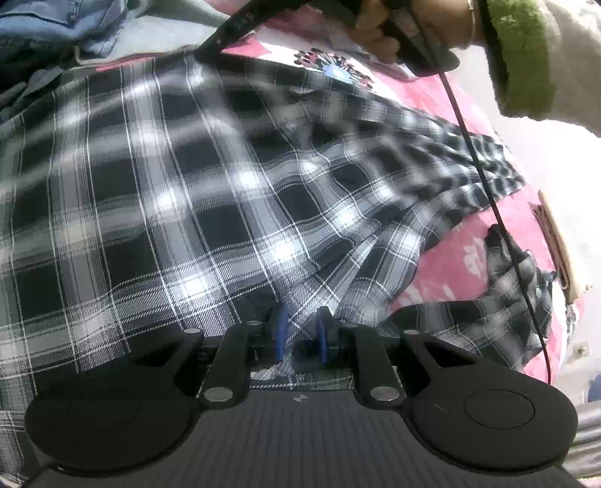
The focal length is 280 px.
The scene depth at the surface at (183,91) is 187 millimeters.
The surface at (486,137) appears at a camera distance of 506 millimeters.
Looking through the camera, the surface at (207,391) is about 61 millimeters away.
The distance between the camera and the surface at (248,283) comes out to 152 millimeters.
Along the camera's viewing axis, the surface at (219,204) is 164 millimeters out.
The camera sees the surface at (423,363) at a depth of 71 millimeters.
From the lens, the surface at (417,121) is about 336 millimeters away.
